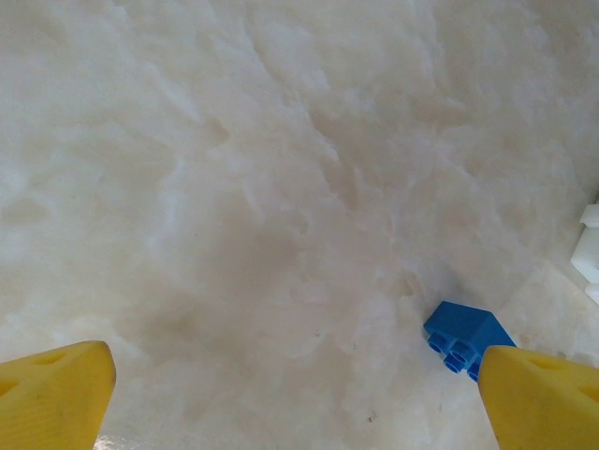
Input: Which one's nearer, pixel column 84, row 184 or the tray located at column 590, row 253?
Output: pixel column 84, row 184
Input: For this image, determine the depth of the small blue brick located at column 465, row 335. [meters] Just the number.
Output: 0.172
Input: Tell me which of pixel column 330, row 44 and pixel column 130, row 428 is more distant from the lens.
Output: pixel column 330, row 44
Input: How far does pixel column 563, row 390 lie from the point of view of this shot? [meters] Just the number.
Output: 0.067
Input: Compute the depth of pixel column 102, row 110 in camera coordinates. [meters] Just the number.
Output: 0.144
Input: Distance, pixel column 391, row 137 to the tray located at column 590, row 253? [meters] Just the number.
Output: 0.155
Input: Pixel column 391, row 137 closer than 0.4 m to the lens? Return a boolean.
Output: True
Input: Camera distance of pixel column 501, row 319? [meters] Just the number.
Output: 0.217
